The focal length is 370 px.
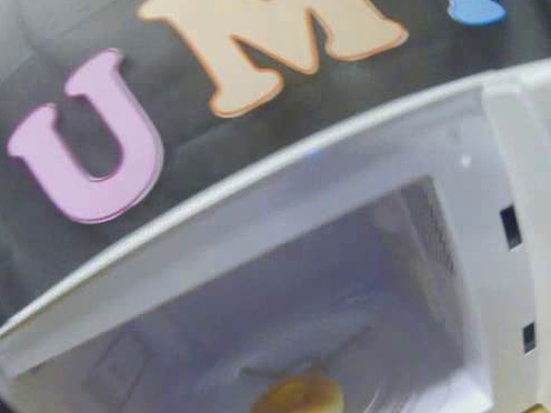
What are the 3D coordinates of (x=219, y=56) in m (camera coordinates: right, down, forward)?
(-0.078, -0.254, 0.472)

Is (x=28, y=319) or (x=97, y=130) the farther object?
(x=97, y=130)

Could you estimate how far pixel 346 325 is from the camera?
0.341m

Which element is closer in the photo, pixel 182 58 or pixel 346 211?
pixel 346 211

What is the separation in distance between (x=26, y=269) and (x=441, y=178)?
0.626 meters

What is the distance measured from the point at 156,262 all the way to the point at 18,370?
135 mm

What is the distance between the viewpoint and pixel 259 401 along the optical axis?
0.909 feet

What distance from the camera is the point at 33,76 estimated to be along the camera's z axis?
437 mm

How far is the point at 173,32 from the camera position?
0.463 m

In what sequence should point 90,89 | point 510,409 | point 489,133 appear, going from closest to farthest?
point 489,133
point 510,409
point 90,89

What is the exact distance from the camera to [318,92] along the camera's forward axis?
50.1 cm

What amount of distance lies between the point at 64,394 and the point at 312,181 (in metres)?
0.238

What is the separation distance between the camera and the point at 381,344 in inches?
11.50

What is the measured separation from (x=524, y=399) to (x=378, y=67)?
1.666ft

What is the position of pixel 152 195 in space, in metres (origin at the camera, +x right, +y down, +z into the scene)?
(-0.182, -0.023, 0.511)

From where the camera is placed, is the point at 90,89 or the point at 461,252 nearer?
the point at 461,252

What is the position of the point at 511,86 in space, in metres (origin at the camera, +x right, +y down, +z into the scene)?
(0.097, -0.064, 0.117)

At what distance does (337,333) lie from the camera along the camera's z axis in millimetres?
335

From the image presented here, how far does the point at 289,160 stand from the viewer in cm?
13.9

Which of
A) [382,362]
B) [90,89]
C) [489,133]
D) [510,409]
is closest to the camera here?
[489,133]

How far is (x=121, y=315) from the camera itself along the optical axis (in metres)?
0.150

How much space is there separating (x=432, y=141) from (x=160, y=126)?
0.439 m

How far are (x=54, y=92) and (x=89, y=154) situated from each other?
0.137 meters
